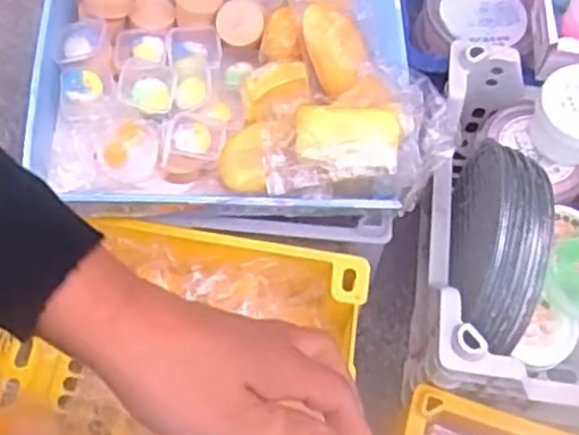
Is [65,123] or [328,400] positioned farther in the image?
[65,123]

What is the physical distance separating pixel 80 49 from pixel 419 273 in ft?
1.185

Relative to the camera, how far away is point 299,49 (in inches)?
25.82

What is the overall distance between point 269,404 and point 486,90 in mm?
441

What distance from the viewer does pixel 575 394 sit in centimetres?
58.2

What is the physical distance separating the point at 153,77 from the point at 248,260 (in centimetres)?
17.2

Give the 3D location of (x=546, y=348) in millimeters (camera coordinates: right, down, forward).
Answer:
(199, 100, 595)

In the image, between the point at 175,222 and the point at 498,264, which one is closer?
the point at 498,264

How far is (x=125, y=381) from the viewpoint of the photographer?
0.301 m

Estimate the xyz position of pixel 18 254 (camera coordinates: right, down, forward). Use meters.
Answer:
(-0.116, 0.016, 0.326)

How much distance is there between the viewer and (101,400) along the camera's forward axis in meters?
0.632

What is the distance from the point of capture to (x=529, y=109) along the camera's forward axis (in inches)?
26.37

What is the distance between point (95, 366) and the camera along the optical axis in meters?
0.300

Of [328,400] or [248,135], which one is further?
[248,135]

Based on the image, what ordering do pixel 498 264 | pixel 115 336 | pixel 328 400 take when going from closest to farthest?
pixel 115 336, pixel 328 400, pixel 498 264

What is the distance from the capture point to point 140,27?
0.660 meters

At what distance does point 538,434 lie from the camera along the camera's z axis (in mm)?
584

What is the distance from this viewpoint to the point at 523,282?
0.523 m

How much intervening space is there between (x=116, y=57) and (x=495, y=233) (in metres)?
0.354

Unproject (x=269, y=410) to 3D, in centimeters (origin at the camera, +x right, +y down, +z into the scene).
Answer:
(-0.8, 8.0, 32.2)

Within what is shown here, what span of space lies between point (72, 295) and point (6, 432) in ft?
1.159

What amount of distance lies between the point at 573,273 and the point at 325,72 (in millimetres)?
258

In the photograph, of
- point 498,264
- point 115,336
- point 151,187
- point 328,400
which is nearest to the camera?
point 115,336
